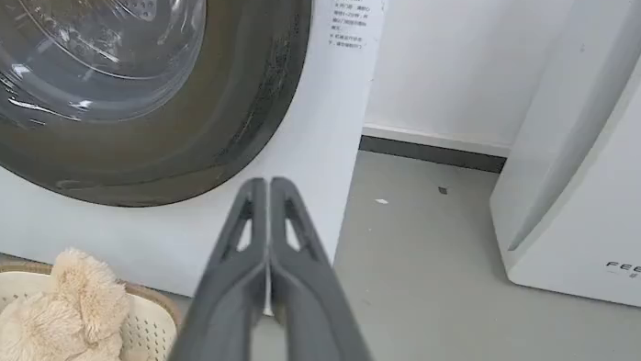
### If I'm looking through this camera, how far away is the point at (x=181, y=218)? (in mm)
561 mm.

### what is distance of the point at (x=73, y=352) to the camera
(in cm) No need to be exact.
47 cm.

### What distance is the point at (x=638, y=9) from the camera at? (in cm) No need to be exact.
54 cm.

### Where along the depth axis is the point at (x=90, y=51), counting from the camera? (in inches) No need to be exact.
19 in.

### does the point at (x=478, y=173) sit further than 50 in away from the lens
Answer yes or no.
No.

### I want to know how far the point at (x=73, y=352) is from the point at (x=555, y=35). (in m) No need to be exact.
0.92 m.

